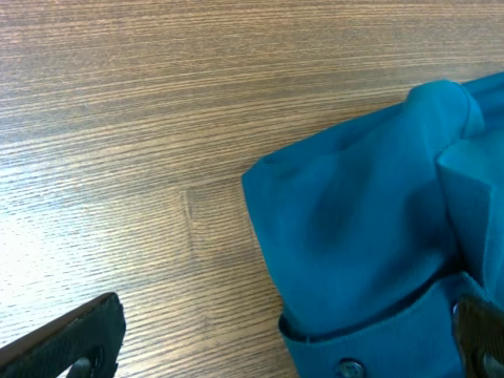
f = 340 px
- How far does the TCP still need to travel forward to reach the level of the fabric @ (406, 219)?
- Something like 6.8 centimeters.
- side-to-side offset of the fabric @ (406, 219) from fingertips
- Around 5.5 centimeters to the right.
